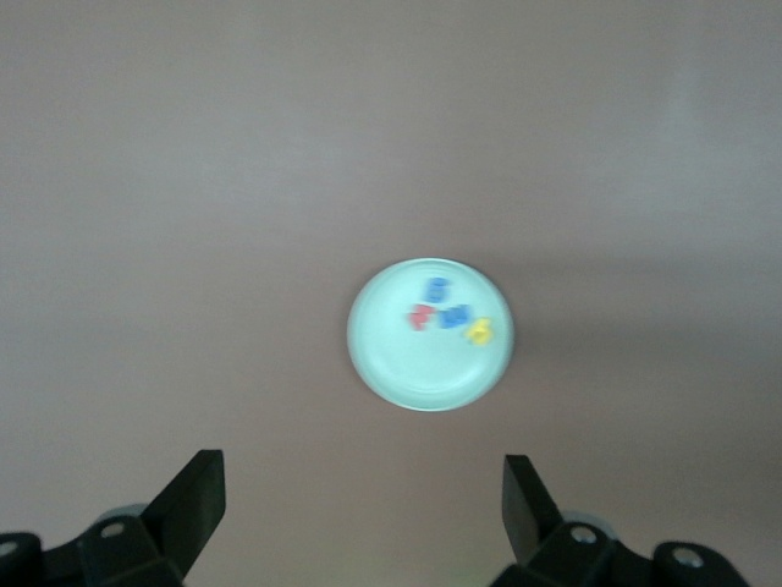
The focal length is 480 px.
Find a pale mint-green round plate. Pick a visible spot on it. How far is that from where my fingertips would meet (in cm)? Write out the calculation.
Where the fingertips would meet: pixel (365, 477), depth ≈ 16.4 cm
Pale mint-green round plate: pixel (430, 324), depth ≈ 61.8 cm
Ahead = object depth - fingertip depth = 61.8 - 16.4 = 45.4 cm
Right of the fingertips ≈ 5.7 cm
Down from the fingertips ≈ -2.8 cm
Straight-line distance = √(ahead² + right² + down²) = √(45.4² + 5.7² + (-2.8)²) = 45.8 cm
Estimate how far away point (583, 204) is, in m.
0.586
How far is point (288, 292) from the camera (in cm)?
62.4
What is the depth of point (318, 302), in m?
0.624
